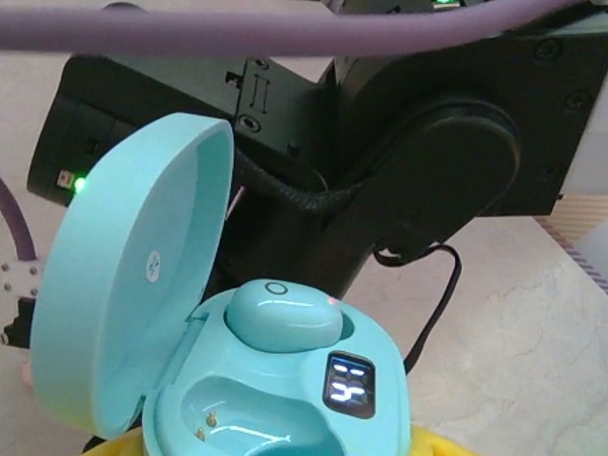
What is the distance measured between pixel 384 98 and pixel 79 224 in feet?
0.326

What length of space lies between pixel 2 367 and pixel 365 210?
25.8cm

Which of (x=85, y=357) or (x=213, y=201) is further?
(x=213, y=201)

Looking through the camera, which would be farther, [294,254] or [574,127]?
[294,254]

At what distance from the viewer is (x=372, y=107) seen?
143mm

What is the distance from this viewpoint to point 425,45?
0.121 m

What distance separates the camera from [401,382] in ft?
0.295

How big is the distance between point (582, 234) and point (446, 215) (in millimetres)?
696

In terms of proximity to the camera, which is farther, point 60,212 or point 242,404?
point 60,212

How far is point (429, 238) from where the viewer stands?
15.6 cm

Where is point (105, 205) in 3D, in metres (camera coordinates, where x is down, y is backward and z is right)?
(-0.003, -0.062, -0.023)

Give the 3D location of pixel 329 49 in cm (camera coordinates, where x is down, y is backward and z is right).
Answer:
(-3.6, -11.1, 0.5)

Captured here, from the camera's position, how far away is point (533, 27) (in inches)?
5.26

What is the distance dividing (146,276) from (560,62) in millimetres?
112

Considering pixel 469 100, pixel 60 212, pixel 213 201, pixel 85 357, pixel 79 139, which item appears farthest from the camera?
pixel 60 212

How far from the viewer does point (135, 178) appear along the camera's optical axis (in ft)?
0.214

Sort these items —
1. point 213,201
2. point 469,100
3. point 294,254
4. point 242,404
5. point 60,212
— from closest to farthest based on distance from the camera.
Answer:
point 242,404, point 213,201, point 469,100, point 294,254, point 60,212

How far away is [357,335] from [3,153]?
0.392 m

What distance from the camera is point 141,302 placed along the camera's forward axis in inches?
3.17

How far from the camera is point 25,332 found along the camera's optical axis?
228 millimetres

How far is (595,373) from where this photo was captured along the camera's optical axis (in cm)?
57.1

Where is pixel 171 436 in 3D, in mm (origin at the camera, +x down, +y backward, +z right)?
(28, -70, -18)

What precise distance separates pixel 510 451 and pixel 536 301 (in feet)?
0.704
